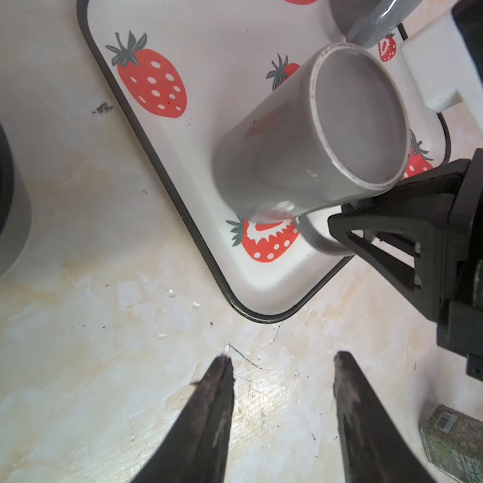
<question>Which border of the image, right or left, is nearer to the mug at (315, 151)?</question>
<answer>right</answer>
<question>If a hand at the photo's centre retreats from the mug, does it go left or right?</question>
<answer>left</answer>
